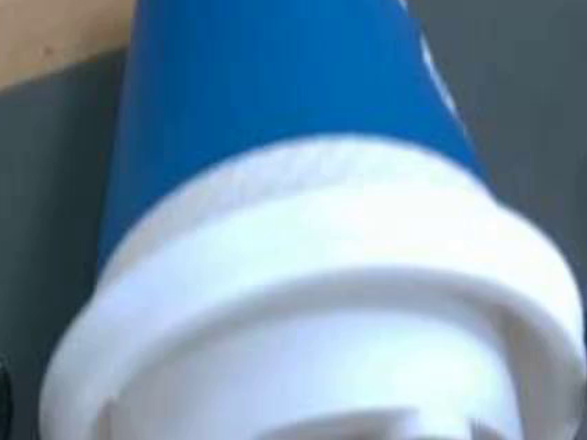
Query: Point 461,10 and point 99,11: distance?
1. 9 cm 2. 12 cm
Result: 2
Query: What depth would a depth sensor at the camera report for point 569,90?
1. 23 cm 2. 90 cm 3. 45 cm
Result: 1
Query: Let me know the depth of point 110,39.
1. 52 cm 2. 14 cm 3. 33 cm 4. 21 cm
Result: 4
